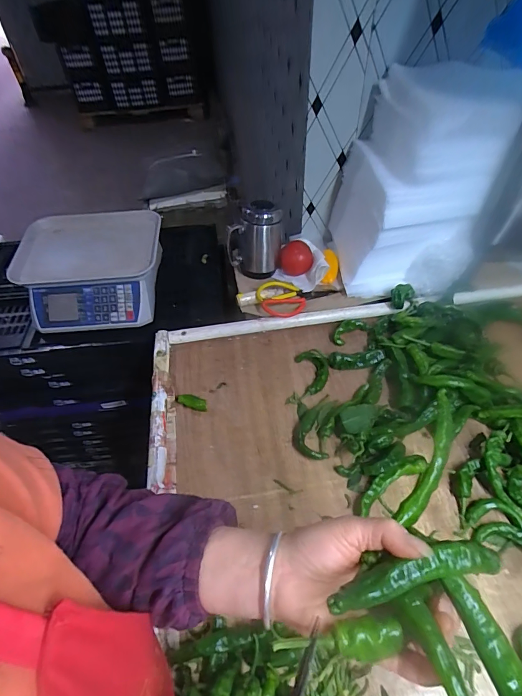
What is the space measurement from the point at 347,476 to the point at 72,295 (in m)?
0.621

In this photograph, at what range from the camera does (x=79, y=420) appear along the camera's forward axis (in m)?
0.937

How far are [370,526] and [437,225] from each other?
60.1cm

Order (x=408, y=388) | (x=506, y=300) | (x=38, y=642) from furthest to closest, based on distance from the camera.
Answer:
(x=506, y=300)
(x=408, y=388)
(x=38, y=642)

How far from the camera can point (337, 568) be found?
26.3cm

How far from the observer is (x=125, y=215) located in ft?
2.787

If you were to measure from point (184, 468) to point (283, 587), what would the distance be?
31.8 centimetres

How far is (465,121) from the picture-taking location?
0.541m

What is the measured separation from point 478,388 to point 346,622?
0.441 metres

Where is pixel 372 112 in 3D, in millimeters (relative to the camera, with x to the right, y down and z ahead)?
(212, -446, 716)

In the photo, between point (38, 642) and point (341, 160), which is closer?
point (38, 642)

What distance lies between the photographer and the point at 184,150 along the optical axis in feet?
5.519

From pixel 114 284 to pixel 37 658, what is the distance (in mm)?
655

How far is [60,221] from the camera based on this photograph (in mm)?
867

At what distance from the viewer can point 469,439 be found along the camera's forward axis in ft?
1.887

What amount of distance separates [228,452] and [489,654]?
383mm

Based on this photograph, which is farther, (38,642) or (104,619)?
(104,619)

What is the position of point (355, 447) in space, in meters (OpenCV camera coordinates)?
(0.131, 0.139, 0.524)

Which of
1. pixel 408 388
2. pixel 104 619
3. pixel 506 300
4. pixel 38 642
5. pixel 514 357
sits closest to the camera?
pixel 38 642

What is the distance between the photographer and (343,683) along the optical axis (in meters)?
0.399

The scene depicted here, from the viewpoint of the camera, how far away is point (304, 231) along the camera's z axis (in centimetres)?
89.1

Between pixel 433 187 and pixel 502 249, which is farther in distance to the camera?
pixel 502 249

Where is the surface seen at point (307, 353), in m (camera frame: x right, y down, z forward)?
(0.083, 0.009, 0.674)
